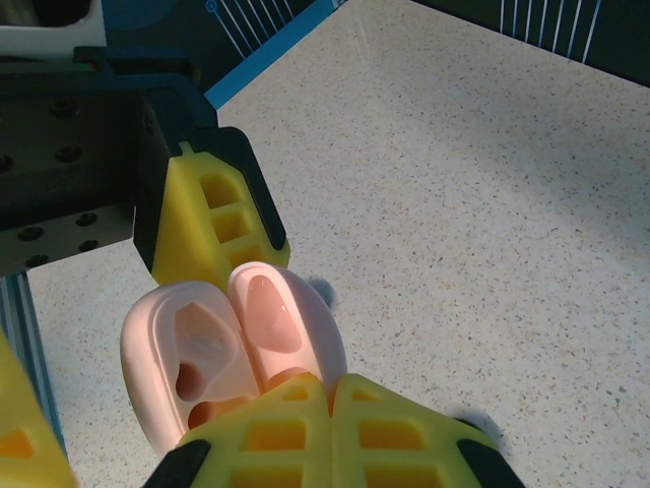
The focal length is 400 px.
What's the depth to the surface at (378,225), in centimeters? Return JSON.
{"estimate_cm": 42.5}

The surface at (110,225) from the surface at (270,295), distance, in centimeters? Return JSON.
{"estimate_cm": 7.4}

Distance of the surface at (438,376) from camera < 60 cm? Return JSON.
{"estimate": true}

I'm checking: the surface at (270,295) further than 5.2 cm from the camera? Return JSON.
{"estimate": true}

